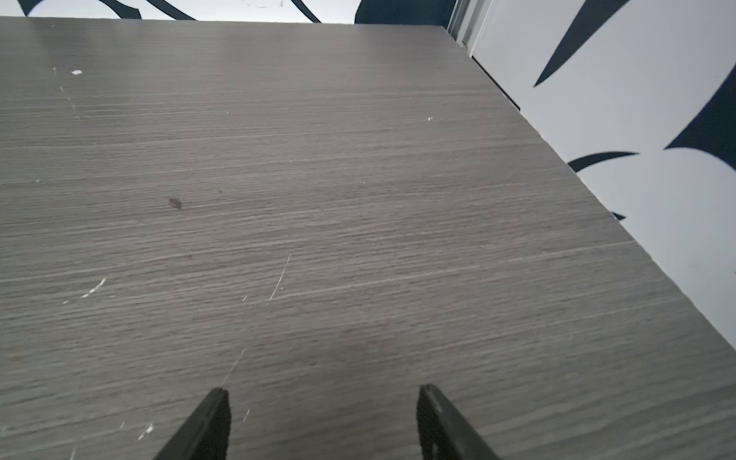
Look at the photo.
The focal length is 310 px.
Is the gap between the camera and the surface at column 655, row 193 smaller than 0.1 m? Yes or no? no
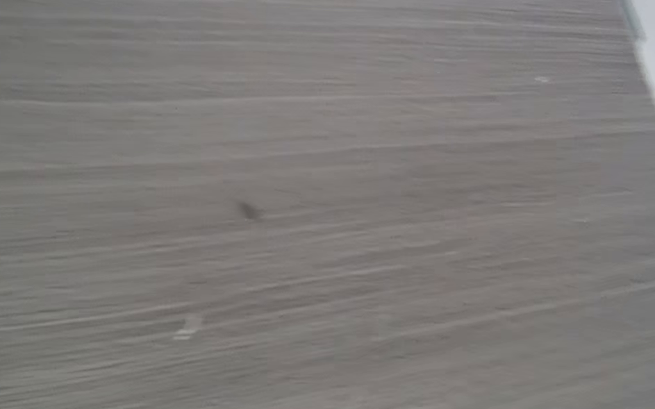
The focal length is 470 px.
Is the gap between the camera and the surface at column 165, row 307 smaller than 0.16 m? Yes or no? no
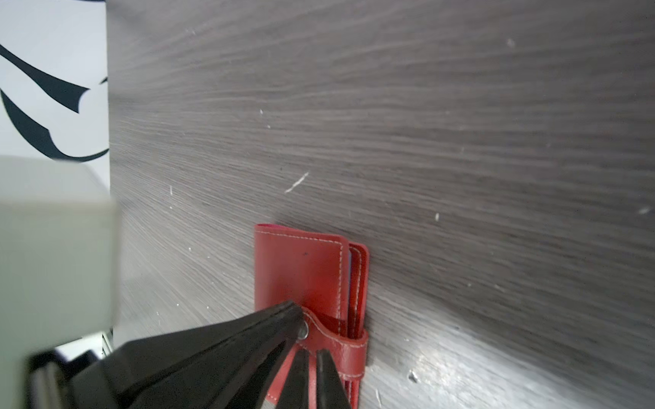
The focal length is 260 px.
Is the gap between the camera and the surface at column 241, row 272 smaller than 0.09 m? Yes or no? no
